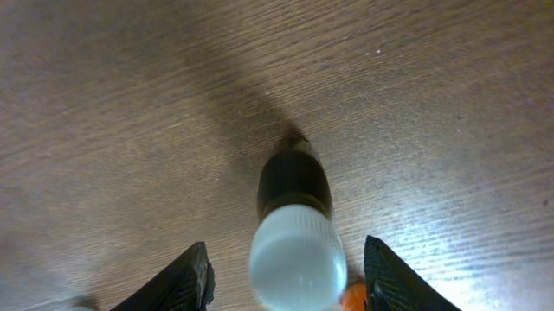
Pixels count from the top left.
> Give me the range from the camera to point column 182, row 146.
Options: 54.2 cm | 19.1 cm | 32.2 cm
19.1 cm
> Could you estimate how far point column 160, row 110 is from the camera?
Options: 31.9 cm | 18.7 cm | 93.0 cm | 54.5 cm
18.7 cm
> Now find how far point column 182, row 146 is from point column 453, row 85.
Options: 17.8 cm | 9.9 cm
17.8 cm
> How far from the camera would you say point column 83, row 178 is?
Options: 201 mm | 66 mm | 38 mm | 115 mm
201 mm
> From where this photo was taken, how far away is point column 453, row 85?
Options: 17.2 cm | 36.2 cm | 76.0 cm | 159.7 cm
17.2 cm
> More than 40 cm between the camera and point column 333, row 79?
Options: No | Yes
No
